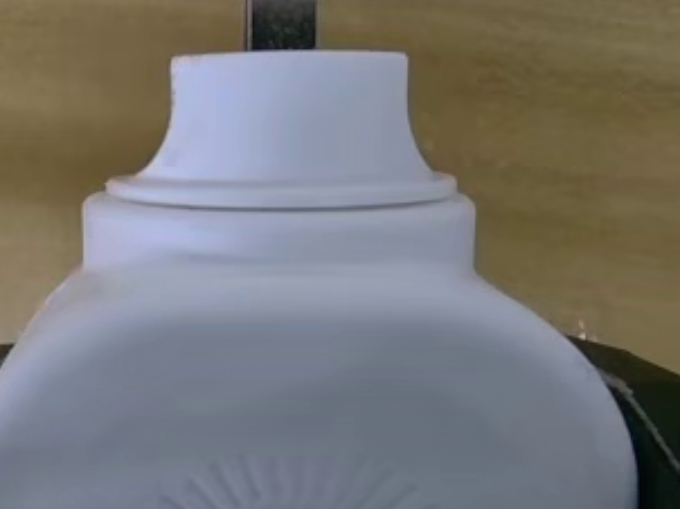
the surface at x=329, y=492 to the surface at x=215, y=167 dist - 1.1 in.
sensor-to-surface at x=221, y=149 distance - 3.0 in.
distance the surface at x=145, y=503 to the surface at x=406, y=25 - 3.4 in.
